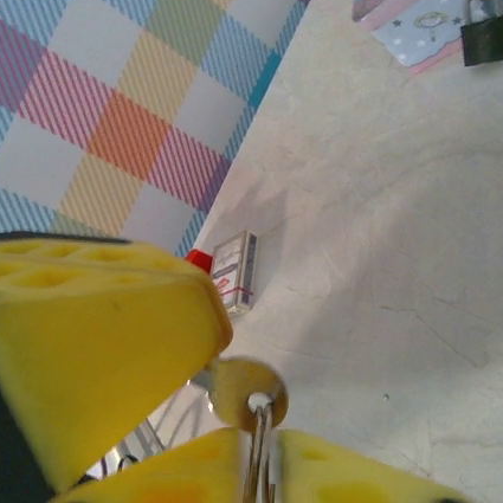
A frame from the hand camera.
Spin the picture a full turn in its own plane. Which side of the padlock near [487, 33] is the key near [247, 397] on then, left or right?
left
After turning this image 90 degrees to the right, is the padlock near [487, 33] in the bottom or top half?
bottom
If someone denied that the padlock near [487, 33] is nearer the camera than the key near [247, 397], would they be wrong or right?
right
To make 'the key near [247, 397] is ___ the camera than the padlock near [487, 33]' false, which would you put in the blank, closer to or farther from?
farther from
